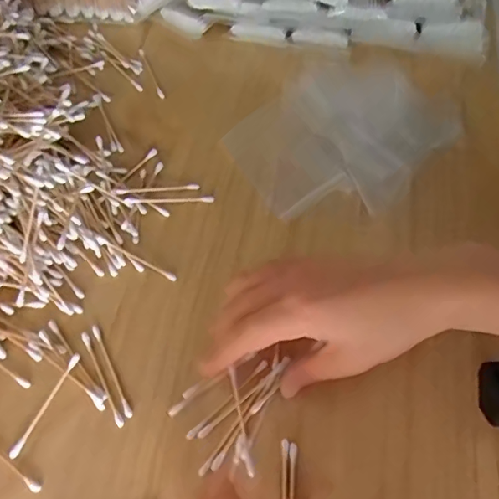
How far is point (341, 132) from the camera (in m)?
0.429
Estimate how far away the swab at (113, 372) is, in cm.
32.7
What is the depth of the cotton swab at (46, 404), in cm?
31.4
